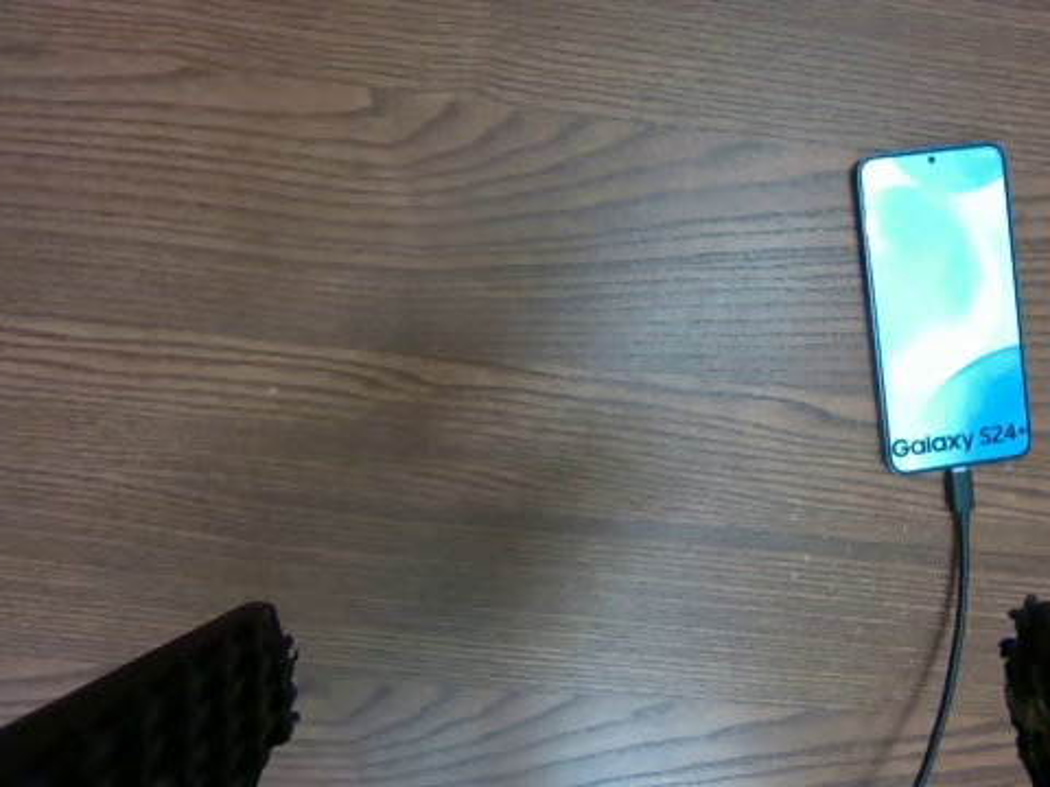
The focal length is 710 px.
Work out how long the slim light-blue-screened smartphone seen at (932,193) is. Measure in centimeters. Answer: 15.4 centimetres
How wide is the slim light-blue-screened smartphone seen at (932,193), for grasping purposes? Measure in centimeters. Answer: 7.4 centimetres
Estimate how far from the lens the slim light-blue-screened smartphone seen at (932,193) is. Measure in centimeters. Answer: 34.4 centimetres
